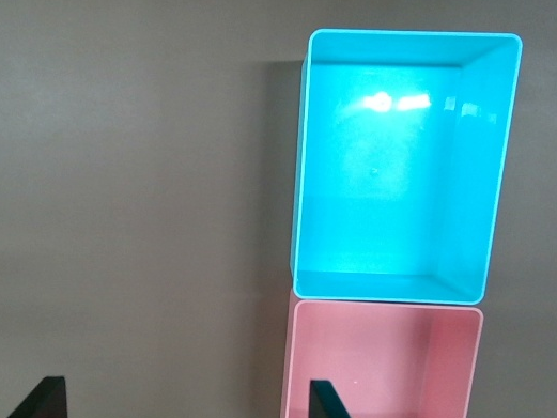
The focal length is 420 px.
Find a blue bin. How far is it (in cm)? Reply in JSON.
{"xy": [406, 110], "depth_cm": 57.4}
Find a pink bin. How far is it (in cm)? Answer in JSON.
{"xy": [398, 361], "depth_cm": 63.6}
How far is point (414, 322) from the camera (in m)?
0.624
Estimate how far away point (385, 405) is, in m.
0.650
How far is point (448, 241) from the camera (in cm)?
58.3
